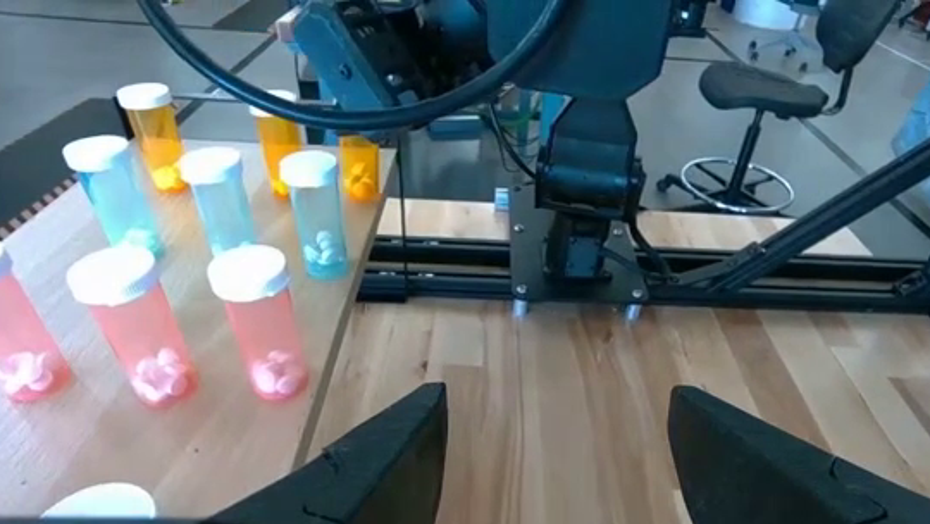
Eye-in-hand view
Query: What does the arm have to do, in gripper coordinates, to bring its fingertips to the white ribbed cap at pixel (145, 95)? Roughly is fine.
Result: left by 24 cm, then up by 7 cm, then forward by 26 cm
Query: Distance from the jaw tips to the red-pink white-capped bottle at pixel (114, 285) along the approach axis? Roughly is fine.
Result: 9 cm
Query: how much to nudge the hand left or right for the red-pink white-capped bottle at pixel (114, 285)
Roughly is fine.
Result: left by 15 cm
